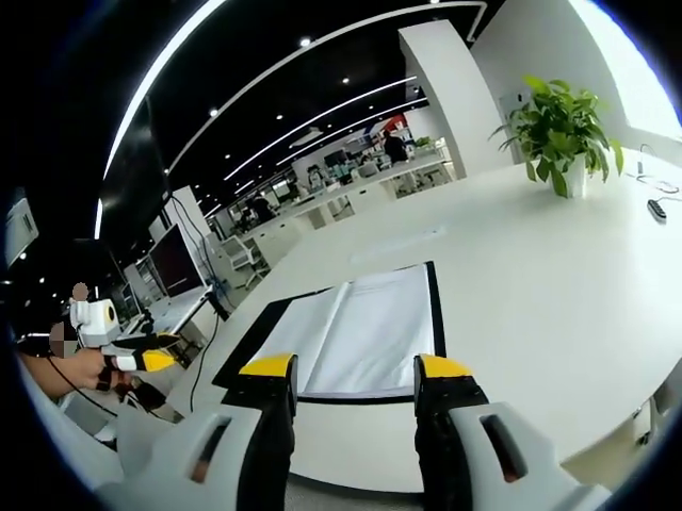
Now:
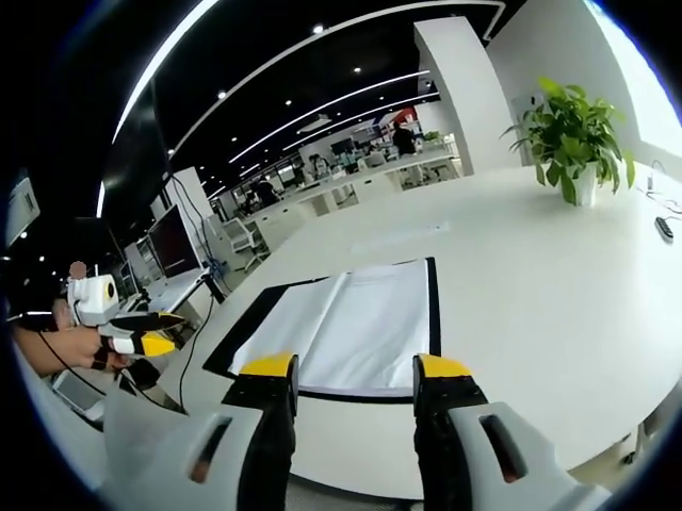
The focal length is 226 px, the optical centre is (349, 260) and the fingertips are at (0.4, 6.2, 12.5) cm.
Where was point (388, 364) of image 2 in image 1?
[395, 366]
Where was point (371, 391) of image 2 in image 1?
[381, 392]
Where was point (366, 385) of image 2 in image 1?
[375, 387]
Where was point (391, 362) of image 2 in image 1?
[398, 363]
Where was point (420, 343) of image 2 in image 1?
[424, 344]
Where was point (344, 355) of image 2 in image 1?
[351, 361]
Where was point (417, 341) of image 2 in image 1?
[421, 343]
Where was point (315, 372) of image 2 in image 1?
[325, 379]
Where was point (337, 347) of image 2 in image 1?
[344, 355]
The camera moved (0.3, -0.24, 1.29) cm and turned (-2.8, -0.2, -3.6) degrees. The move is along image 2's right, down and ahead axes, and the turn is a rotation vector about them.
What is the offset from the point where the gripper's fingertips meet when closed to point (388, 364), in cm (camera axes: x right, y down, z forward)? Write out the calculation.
Match in image 1: (395, 366)
Lens distortion: small
Without the rotation = (395, 366) rotated by (2.8, 0.2, 3.6) degrees = (389, 356)
Parallax in y = 356 − 364 = -8 px, too small to triangulate
Depth by eye ≈ 25.9 cm
Right of the camera ≈ 4.8 cm
Down from the camera ≈ 13.1 cm
From the fingertips = (right, down, depth) − fingertips = (4.8, 13.1, 25.9) − (0.4, 6.2, 12.5) = (4.4, 6.9, 13.4) cm
Between the fingers? no
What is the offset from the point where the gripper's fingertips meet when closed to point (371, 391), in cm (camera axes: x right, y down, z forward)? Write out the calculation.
Match in image 1: (381, 392)
Lens distortion: too large to triangulate
Depth by eye ≈ 23.4 cm
Right of the camera ≈ 2.5 cm
Down from the camera ≈ 15.5 cm
From the fingertips = (right, down, depth) − fingertips = (2.5, 15.5, 23.4) − (0.4, 6.2, 12.5) = (2.1, 9.3, 10.9) cm
Between the fingers? no
